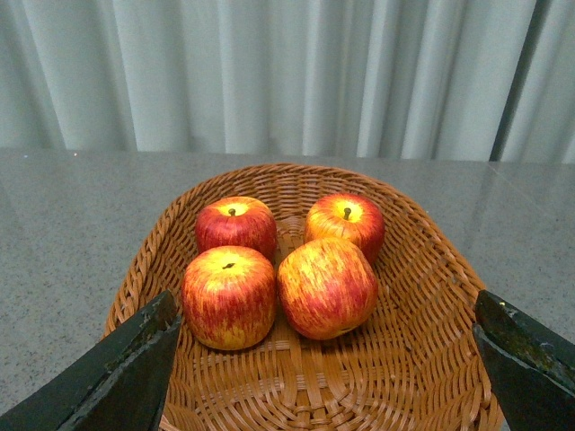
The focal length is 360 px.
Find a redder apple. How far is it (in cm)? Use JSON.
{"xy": [228, 285], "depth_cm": 22.9}
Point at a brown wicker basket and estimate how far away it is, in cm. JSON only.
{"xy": [406, 372], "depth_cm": 24.2}
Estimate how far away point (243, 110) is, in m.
0.615
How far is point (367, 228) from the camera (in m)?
0.294
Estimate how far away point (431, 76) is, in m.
0.581
